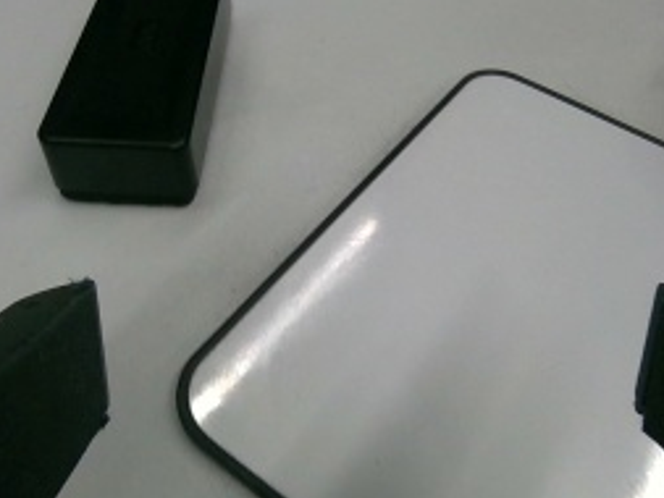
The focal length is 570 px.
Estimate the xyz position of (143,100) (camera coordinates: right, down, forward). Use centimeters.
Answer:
(-6.4, -5.0, 19.3)

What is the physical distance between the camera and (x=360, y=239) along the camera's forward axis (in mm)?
199

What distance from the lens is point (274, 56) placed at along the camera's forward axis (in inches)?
10.40

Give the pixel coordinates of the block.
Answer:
(137, 77)

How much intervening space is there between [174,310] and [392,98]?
0.135m

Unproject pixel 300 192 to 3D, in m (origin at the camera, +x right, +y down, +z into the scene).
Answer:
(-0.012, -0.021, 0.214)

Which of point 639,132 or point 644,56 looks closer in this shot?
point 639,132

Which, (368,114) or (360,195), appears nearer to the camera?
(360,195)

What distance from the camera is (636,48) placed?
0.289m

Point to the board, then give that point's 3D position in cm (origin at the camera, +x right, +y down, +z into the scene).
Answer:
(552, 294), at (7.3, 1.5, 18.9)

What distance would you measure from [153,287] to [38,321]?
112mm

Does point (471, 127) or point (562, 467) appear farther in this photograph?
point (471, 127)

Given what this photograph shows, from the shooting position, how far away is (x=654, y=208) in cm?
21.7

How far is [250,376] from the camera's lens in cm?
16.5

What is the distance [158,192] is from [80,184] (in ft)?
0.088

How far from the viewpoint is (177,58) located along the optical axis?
20.7 centimetres

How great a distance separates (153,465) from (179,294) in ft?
0.179

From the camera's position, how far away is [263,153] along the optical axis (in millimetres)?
226

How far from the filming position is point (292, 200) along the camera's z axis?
211 millimetres
